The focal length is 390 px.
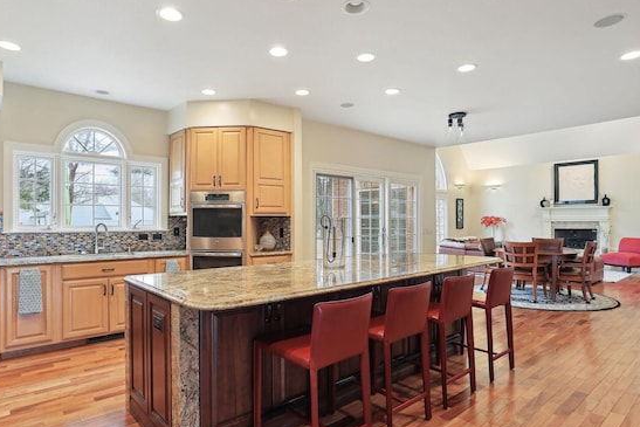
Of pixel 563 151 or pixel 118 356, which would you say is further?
pixel 563 151

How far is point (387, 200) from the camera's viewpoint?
689 cm

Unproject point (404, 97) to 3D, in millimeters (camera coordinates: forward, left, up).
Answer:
(4760, -993, 1371)

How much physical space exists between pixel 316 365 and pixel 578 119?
231 inches

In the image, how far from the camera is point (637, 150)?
10.1 m

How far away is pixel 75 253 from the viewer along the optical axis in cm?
425

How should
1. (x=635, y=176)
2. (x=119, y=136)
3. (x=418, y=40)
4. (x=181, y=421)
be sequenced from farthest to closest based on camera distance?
(x=635, y=176)
(x=119, y=136)
(x=418, y=40)
(x=181, y=421)

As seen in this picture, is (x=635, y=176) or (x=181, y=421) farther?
(x=635, y=176)

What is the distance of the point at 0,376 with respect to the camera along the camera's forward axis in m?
3.12

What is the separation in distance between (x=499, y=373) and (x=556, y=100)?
344 centimetres

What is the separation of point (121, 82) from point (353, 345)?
11.9 ft

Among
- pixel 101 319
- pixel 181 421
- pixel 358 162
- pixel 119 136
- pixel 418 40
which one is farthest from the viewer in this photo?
pixel 358 162

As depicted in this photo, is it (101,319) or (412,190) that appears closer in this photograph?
(101,319)

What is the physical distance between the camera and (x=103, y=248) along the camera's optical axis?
446 cm

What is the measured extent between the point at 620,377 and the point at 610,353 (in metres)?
0.65

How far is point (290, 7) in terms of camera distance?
273cm

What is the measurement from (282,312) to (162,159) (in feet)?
11.4

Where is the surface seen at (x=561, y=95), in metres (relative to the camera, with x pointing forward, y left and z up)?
(4.75, -2.80, 1.37)

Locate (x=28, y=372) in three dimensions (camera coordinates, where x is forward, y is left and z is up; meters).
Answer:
(3.19, 2.47, -1.35)

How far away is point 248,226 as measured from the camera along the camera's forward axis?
15.3 feet

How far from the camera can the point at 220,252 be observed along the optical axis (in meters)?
4.64

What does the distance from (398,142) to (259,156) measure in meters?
3.29

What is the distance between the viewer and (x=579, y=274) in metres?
6.13
